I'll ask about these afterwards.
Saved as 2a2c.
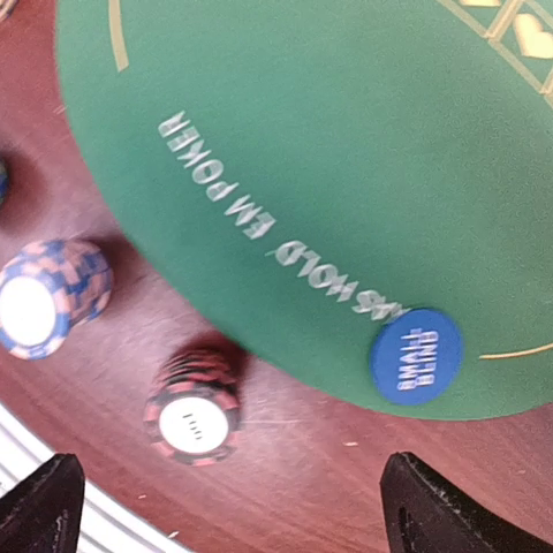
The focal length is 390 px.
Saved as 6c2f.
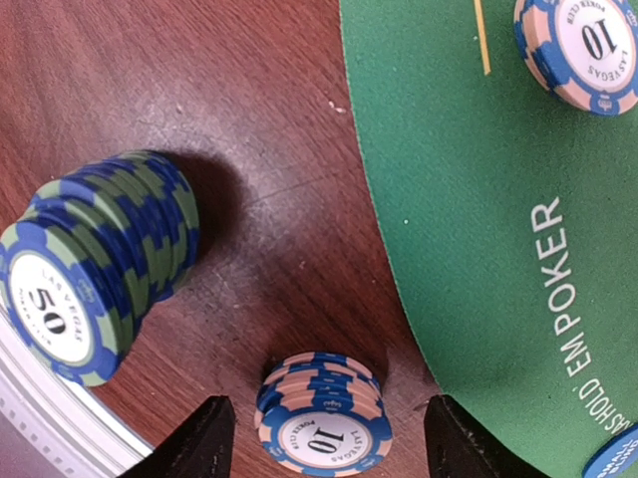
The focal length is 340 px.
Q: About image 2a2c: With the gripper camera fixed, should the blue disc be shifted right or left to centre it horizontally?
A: left
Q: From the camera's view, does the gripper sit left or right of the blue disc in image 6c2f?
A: right
